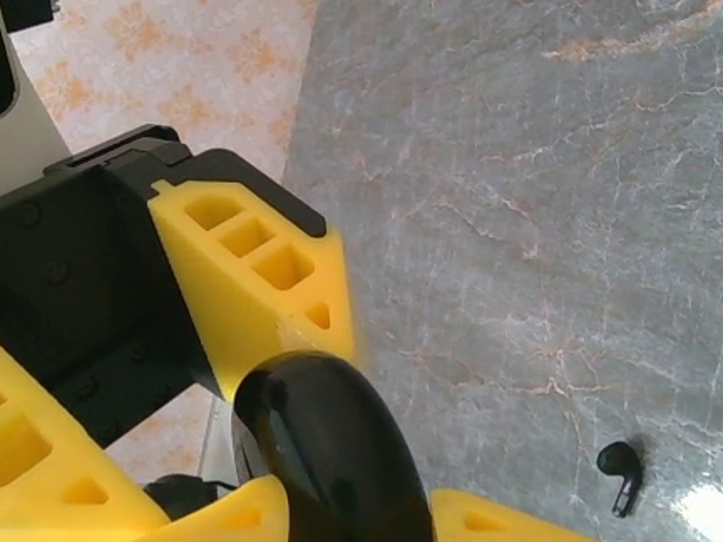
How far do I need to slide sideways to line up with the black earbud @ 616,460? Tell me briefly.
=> About 4.0 in to the right.
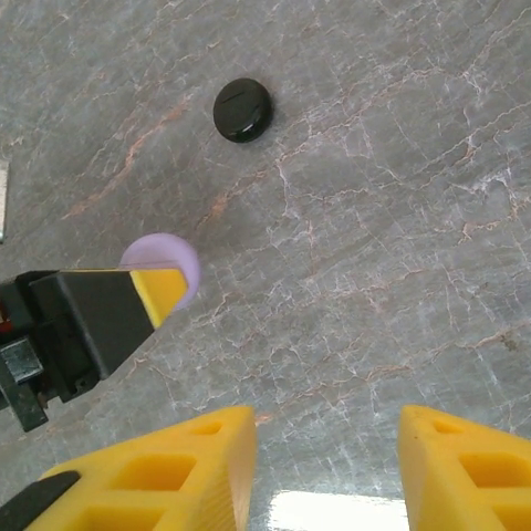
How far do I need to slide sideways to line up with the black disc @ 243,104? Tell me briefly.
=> About 2.4 in to the left.
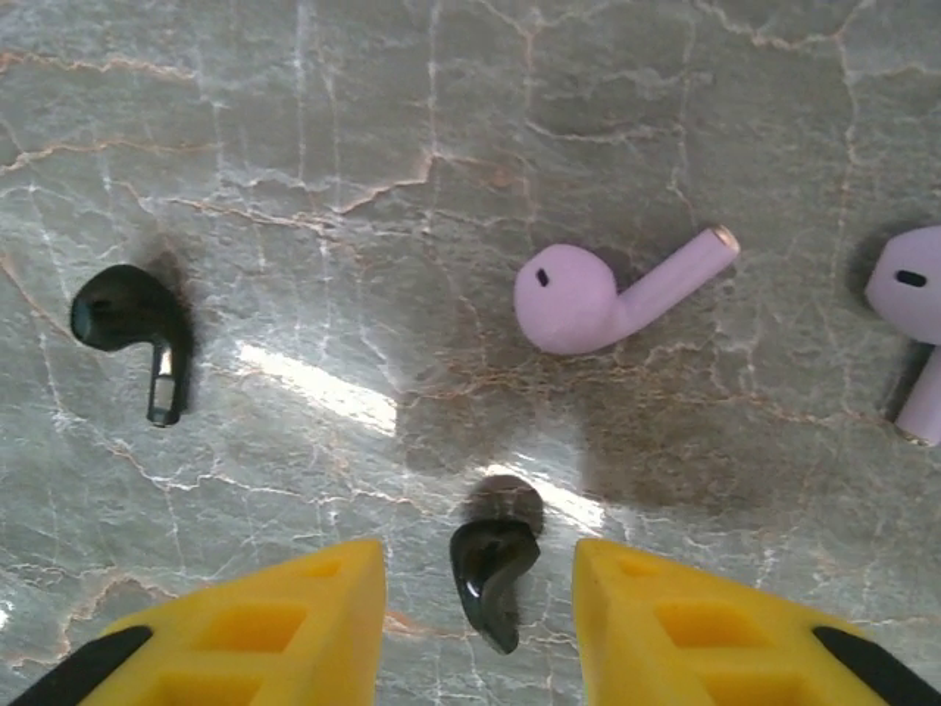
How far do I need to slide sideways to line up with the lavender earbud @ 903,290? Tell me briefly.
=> About 2.2 in to the right.
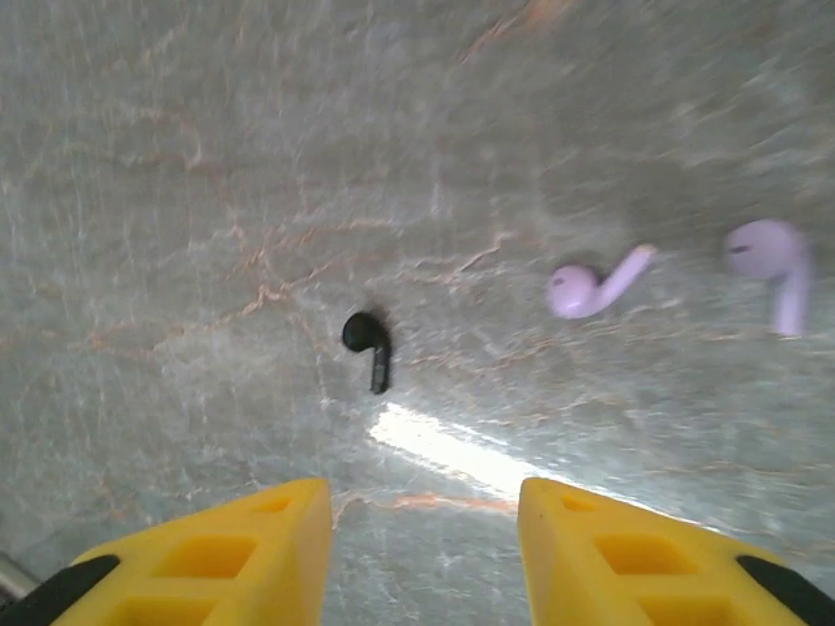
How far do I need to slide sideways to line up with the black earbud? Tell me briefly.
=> About 0.9 in to the left.
